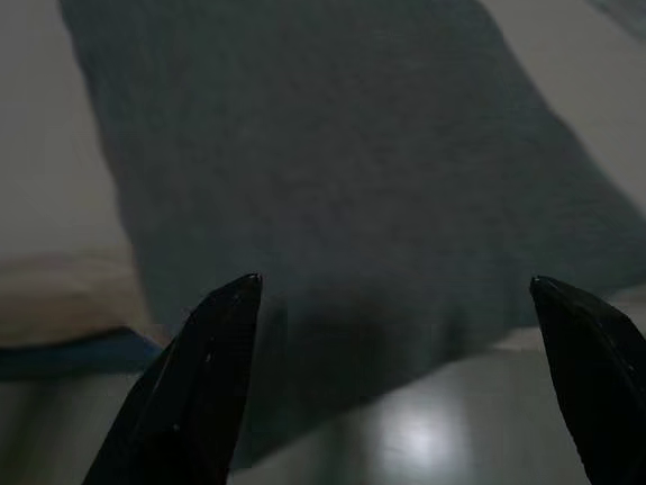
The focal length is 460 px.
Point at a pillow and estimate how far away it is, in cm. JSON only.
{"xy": [336, 154], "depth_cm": 20.8}
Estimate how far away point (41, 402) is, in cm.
85.7
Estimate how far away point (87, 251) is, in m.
0.32
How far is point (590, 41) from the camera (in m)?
0.42
